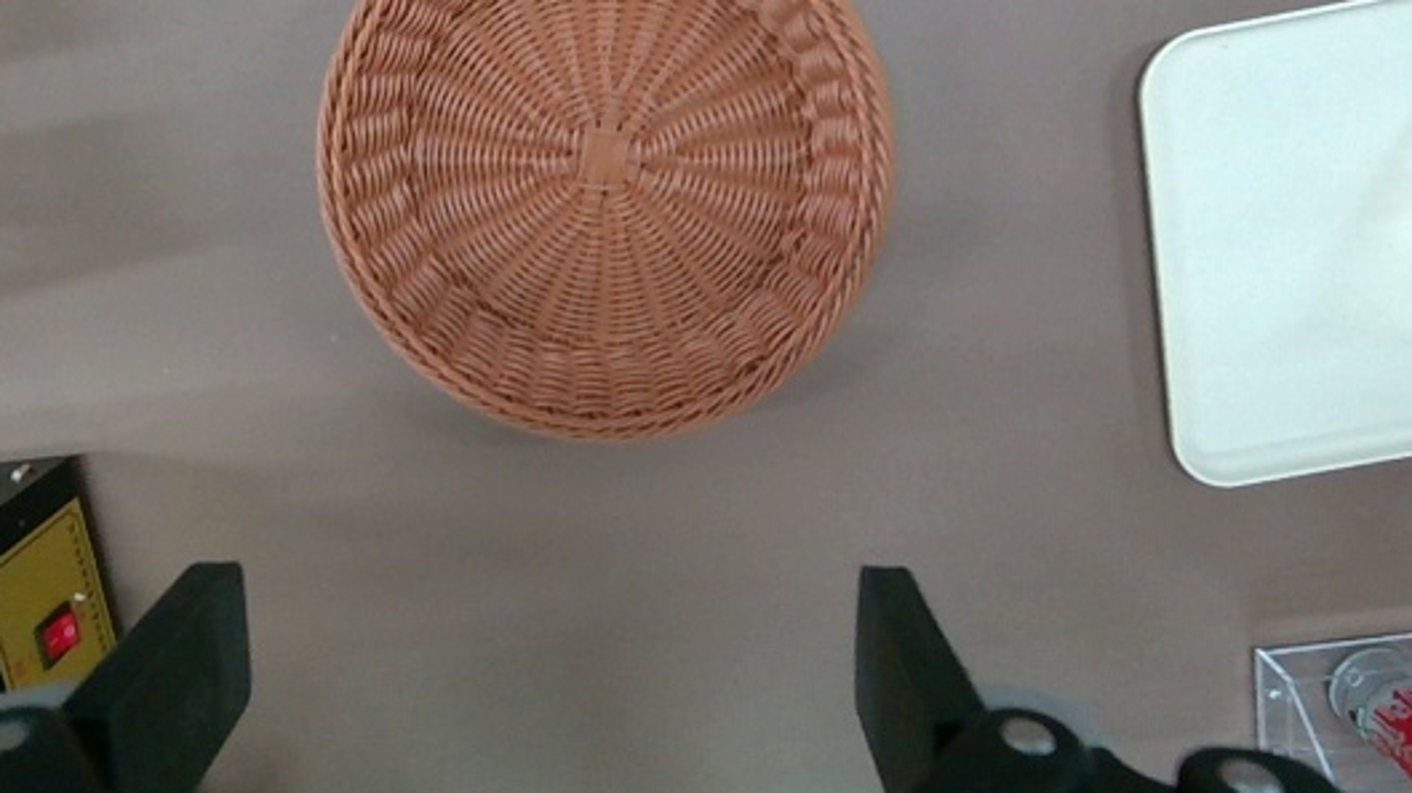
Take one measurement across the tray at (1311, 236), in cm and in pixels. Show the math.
Real size: about 26.7 cm
Edges: (1306, 10), (1351, 467)
Apparent size = sqrt((1351 - 1306)^2 + (467 - 10)^2) = 459 px
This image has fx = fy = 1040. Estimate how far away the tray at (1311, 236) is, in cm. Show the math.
Depth = focal length * real size / apparent size = 1040 * 26.7 / 459 = 60.5 cm
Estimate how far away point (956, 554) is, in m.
0.62
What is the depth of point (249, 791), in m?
0.67
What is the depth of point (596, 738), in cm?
65.5
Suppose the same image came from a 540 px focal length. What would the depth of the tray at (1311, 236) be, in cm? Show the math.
Depth = focal length * real size / apparent size = 540 * 26.7 / 459 = 31.4 cm
